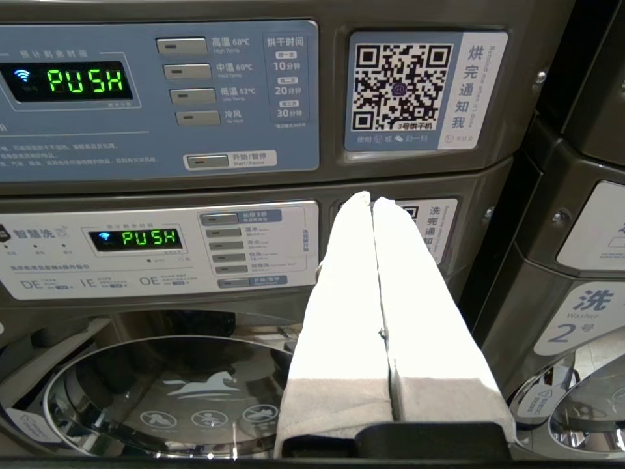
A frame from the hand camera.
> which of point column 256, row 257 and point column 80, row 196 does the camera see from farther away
point column 256, row 257
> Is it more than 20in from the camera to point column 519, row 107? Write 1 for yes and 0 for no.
0
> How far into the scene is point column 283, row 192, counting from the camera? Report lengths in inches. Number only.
13
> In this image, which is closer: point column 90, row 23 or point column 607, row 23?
point column 90, row 23
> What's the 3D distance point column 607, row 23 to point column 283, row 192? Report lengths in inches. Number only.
11
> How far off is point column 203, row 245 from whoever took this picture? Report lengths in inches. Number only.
14
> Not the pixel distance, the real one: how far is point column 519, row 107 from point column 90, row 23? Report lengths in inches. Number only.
11
